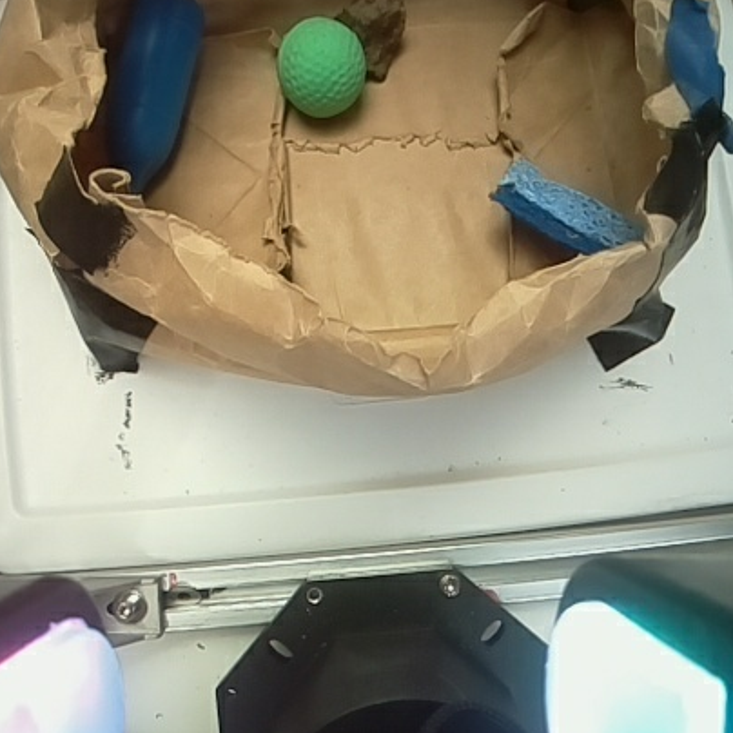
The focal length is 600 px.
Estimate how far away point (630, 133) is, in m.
0.271
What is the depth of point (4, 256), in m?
0.290
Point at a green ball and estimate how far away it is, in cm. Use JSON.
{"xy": [323, 57], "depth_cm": 24.9}
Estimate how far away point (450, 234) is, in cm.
27.7
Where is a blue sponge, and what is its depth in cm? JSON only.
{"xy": [545, 204], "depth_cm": 23.4}
